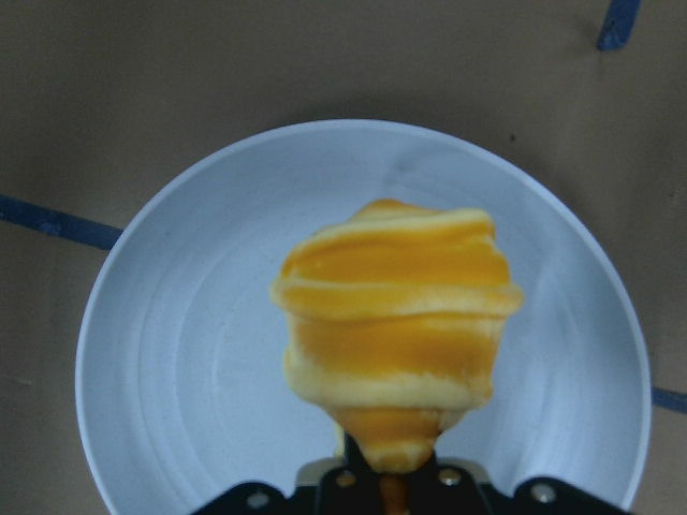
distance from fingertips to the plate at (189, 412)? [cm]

8.6 centimeters

